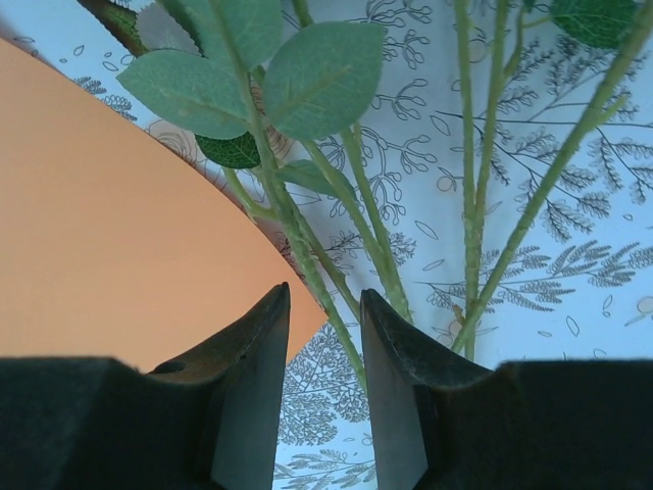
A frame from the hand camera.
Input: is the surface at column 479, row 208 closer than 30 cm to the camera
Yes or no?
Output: yes
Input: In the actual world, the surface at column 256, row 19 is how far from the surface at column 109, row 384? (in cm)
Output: around 10.2 cm
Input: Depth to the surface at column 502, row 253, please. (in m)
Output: around 0.189 m
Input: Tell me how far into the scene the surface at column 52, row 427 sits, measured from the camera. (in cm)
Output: around 3.1 cm
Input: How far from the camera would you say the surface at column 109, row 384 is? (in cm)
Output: around 3.4 cm
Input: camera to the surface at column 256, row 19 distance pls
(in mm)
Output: around 106 mm
